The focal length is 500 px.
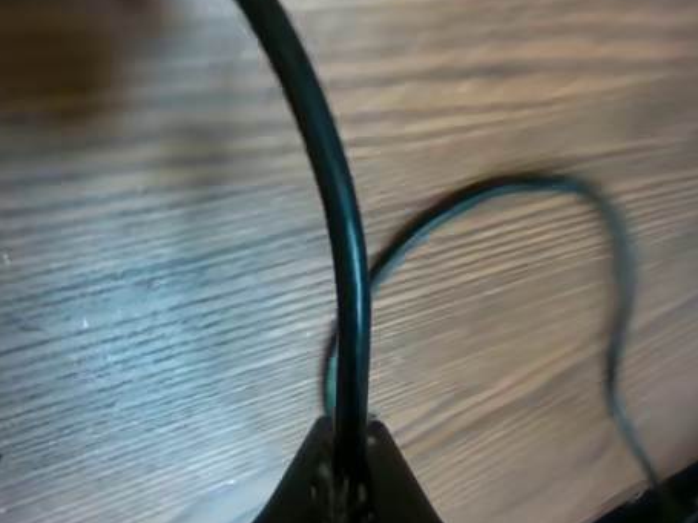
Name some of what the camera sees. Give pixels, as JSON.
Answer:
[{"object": "cable", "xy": [349, 279]}]

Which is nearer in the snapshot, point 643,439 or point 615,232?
point 615,232

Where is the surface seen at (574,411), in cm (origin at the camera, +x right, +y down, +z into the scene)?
(11.5, 7.6, 25.0)

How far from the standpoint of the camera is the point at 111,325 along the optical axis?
0.12 meters

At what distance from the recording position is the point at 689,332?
0.26 m

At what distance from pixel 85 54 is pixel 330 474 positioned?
86mm

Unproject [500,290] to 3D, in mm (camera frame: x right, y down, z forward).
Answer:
(54, 10, 178)

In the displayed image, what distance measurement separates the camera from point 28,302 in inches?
4.31

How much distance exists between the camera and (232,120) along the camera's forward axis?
0.11 m

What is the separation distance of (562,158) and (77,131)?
136 millimetres

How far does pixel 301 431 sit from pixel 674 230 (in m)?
0.17

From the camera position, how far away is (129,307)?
12.0 cm

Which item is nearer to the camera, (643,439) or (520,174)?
(520,174)

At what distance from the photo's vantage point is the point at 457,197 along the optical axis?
148mm

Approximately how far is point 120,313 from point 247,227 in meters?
0.04

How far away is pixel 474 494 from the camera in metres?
0.25

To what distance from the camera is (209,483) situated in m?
0.16

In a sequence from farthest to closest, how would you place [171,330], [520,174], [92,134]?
[520,174] > [171,330] > [92,134]
